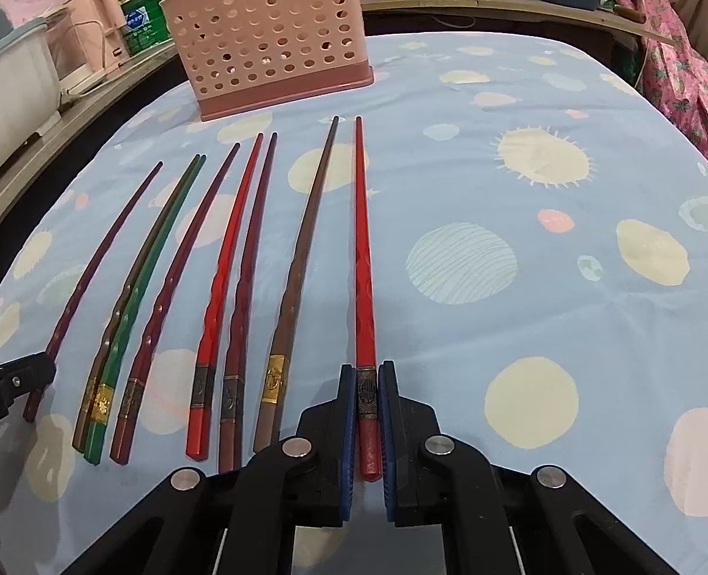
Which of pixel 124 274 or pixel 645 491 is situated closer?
pixel 645 491

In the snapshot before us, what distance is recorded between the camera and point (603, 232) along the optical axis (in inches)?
5.91

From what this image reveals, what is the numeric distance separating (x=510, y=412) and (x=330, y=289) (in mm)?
90

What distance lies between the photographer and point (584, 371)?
11.3 cm

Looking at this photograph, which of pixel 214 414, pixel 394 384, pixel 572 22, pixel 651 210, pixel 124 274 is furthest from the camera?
pixel 572 22

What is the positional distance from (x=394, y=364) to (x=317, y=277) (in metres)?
0.056

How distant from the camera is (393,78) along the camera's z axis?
306 millimetres

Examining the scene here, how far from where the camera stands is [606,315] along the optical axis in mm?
124

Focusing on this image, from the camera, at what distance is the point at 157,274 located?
189 mm

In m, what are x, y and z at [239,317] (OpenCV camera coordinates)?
(-0.051, 0.013, 0.155)

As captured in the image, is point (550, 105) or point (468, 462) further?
point (550, 105)

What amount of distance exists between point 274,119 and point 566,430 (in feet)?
0.986

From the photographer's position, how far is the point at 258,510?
0.055 metres

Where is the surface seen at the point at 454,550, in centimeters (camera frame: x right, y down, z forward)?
(1.7, 4.5, 4.8)

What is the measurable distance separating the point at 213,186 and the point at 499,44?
0.399m

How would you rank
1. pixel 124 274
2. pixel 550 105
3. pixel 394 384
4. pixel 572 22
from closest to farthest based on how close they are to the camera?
pixel 394 384, pixel 124 274, pixel 550 105, pixel 572 22

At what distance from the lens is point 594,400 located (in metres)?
0.105

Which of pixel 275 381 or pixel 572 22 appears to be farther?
pixel 572 22

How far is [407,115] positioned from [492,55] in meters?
0.196

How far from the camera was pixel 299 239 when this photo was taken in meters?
0.181

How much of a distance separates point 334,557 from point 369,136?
23.9 cm

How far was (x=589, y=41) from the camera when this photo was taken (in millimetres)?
577

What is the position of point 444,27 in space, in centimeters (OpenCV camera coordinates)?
(19.2, -57.4, 62.8)
